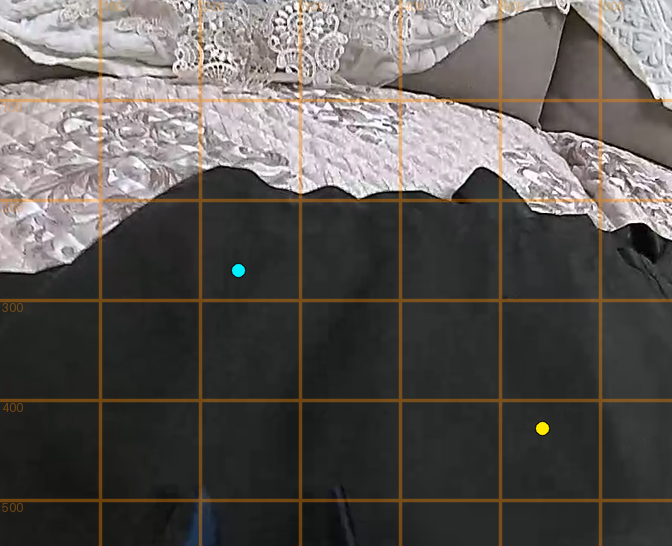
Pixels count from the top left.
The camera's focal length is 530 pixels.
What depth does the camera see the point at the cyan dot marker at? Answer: 19.3 centimeters
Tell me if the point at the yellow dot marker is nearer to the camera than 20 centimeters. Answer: yes
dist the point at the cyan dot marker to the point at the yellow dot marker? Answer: 12.2 centimeters
